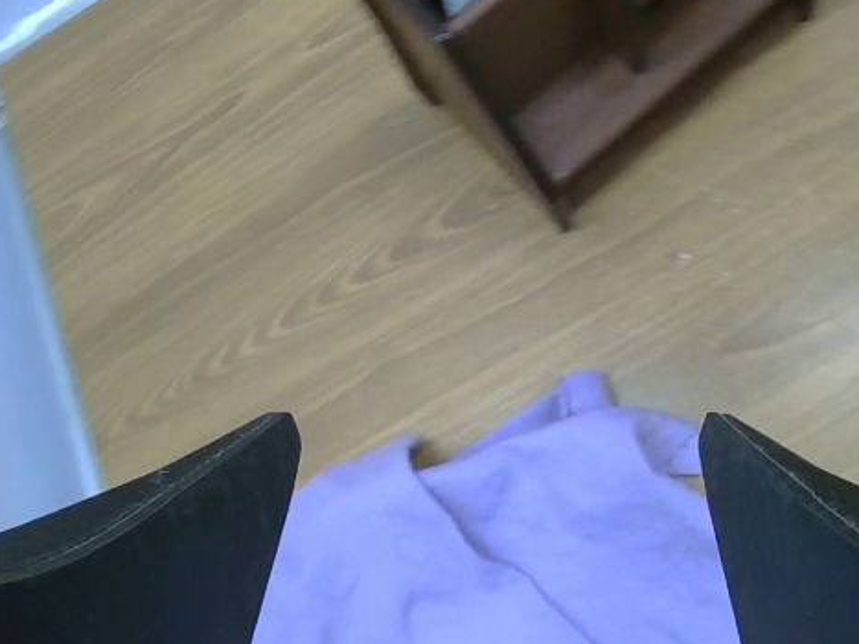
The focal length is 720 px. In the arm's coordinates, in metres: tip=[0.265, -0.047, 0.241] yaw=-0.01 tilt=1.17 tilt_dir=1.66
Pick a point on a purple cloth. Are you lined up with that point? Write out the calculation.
Purple cloth: at (504, 606)
Going straight down, the gripper lands at: (609, 493)
Offset right in the image: about -0.054 m
Offset up in the image: about -0.051 m
Image right, in the arm's axes = (cos(yaw), sin(yaw)) = (cos(-0.01), sin(-0.01)) = (1.000, -0.010)
Image up, in the arm's axes = (-sin(yaw), cos(yaw)) = (0.010, 1.000)
Move = offset right * image right + offset up * image up = -0.054 * (1.000, -0.010) + (-0.051) * (0.010, 1.000) = (-0.055, -0.050) m
Target = tip + move = (0.265, -0.047) + (-0.055, -0.050) = (0.210, -0.097) m
Distance to move = sqrt((-0.055)^2 + (-0.050)^2) = 0.074 m
Lined up (within 0.02 m)? 0.074 >= 0.02, so no
